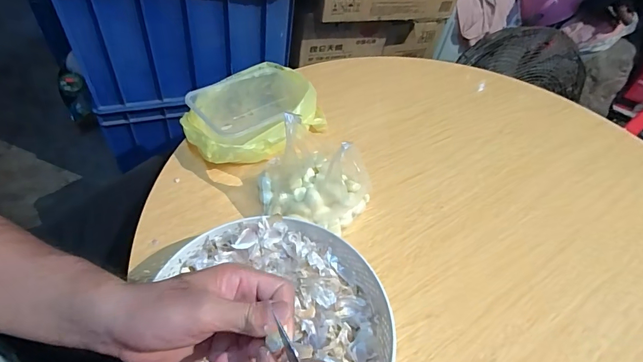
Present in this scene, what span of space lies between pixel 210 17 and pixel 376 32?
478 millimetres

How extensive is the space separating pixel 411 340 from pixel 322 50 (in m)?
0.840

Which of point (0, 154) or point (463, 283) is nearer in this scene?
point (463, 283)

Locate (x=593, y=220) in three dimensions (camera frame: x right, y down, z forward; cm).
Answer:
(40.8, 5.9, 57.0)

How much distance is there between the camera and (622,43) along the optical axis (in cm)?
144.4

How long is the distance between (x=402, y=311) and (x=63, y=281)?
336 millimetres

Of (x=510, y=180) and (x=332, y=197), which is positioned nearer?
(x=332, y=197)

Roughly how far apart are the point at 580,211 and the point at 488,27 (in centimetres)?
102.8

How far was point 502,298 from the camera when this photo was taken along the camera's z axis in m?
0.462

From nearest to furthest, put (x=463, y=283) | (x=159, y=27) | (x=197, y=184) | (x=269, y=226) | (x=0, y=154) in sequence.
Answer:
1. (x=269, y=226)
2. (x=463, y=283)
3. (x=197, y=184)
4. (x=159, y=27)
5. (x=0, y=154)

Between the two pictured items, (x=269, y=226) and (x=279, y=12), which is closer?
(x=269, y=226)

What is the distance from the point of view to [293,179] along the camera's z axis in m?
0.491

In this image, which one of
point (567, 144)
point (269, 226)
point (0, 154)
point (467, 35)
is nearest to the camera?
point (269, 226)

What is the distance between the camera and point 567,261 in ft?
1.676

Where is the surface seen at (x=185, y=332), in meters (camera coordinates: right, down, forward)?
(-0.089, 0.100, 0.245)

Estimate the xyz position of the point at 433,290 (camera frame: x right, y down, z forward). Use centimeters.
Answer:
(13.6, 13.3, 45.8)

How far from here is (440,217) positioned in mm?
537

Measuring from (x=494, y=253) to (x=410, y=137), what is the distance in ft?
0.788

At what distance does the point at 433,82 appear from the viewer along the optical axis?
796 mm

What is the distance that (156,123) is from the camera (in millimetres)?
942

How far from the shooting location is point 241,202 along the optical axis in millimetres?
523

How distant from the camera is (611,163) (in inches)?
26.34

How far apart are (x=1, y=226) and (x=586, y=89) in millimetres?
1761
